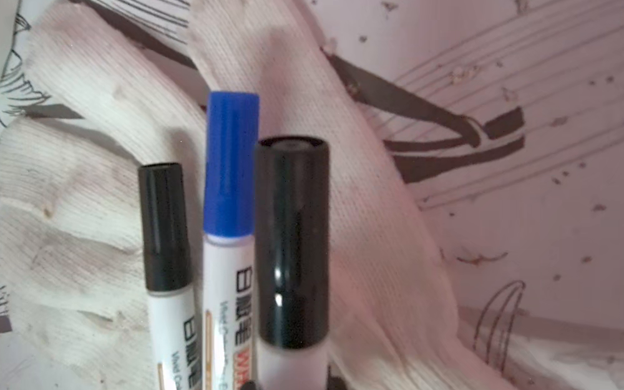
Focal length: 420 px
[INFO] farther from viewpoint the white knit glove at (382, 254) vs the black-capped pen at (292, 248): the white knit glove
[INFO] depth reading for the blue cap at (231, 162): 10.4 cm
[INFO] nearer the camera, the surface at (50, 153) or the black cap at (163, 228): the black cap at (163, 228)
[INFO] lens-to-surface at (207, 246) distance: 11.2 cm
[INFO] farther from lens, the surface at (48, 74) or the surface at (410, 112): the surface at (48, 74)
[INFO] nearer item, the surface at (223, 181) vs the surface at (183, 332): the surface at (223, 181)
